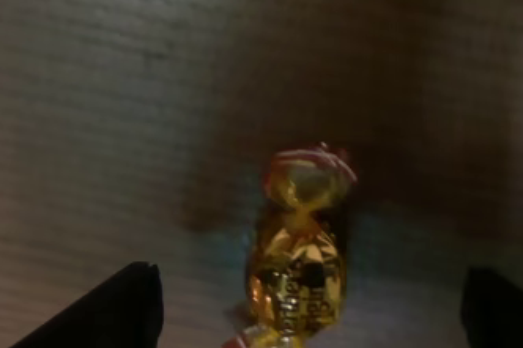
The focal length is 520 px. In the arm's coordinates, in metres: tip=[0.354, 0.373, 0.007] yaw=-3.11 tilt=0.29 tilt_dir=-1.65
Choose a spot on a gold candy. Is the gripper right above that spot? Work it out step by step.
Gold candy: pixel (298, 270)
Spot straight below the gripper: (324, 262)
Offset right in the picture: about -0.005 m
Offset up in the picture: about 0.000 m
Picture right, in the arm's axes = (cos(yaw), sin(yaw)) = (cos(-3.11), sin(-3.11)) = (-1.000, -0.032)
Picture up, in the arm's axes = (-sin(yaw), cos(yaw)) = (0.032, -1.000)
Move = offset right * picture right + offset up * picture up = -0.005 * (-1.000, -0.032) + 0.000 * (0.032, -1.000) = (0.005, 0.000) m
New position = tip + move = (0.354, 0.373) + (0.005, 0.000) = (0.359, 0.373) m
Length of the move = sqrt(0.005^2 + 0.000^2) = 0.005 m
Lined up (within 0.02 m)? 0.005 < 0.02, so yes
